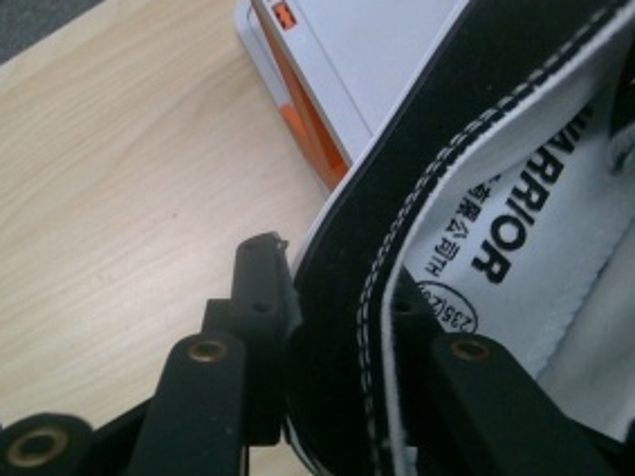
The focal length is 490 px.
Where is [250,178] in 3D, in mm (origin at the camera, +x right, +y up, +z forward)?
(-46, 40, 326)

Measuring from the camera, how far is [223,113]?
0.331m

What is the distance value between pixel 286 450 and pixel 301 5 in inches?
10.33

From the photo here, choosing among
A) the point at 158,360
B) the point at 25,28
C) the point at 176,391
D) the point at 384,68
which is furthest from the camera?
the point at 25,28

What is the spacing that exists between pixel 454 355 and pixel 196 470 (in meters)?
0.040

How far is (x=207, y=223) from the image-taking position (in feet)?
1.060

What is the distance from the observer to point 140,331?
31.5cm

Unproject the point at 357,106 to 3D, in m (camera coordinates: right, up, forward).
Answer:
(0.012, 0.041, 0.155)

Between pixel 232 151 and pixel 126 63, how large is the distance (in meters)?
0.101

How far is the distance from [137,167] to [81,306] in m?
0.104

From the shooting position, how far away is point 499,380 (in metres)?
0.067

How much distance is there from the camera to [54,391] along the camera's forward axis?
1.022 ft

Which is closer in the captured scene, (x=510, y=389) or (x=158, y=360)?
(x=510, y=389)

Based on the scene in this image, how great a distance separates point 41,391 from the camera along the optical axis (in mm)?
311

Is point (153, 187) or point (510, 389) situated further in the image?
point (153, 187)

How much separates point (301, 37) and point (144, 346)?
23.7cm

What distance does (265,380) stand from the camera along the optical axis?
7.8 cm

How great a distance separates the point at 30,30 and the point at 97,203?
897 millimetres

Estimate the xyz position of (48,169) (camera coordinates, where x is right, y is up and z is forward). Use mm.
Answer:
(-191, 49, 324)

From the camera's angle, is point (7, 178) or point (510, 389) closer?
point (510, 389)

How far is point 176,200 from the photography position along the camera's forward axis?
0.324 meters

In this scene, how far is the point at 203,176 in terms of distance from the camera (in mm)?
326

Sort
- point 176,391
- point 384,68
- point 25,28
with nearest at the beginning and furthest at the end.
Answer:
point 176,391 → point 384,68 → point 25,28
